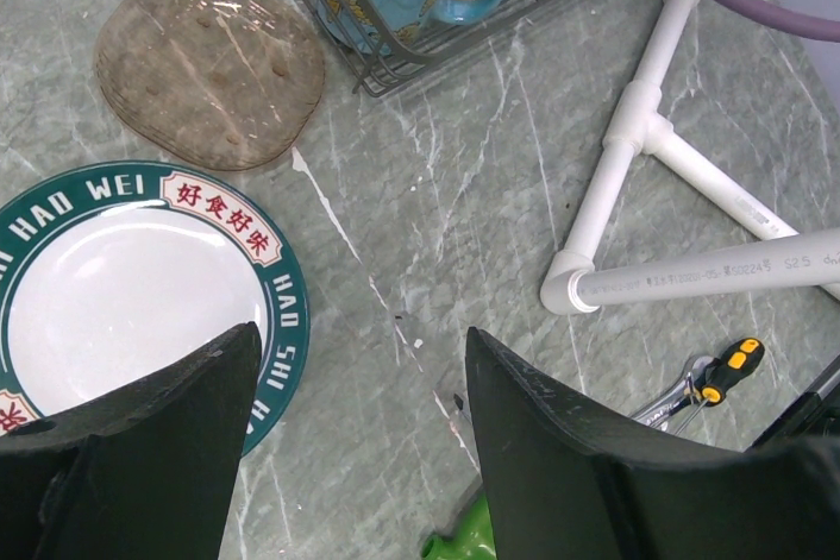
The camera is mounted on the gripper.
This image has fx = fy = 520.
relative to the mug, is the green-rimmed plate located at x=130, y=257 left or right in the picture?
left
If the gripper travels 300 millimetres the way it's pointing, do its fingertips pass the point level with the green-rimmed plate located at x=130, y=257? Write 1 for yes and 0 for no.
1
Ignoring left and right, is the mug up or down from the green-rimmed plate located at x=130, y=257 in the picture?
up
